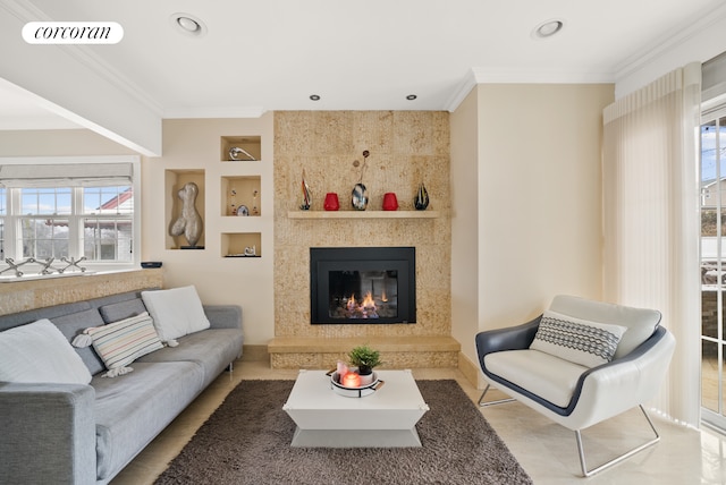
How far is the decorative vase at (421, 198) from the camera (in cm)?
348.8
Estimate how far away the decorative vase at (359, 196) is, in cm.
348.8
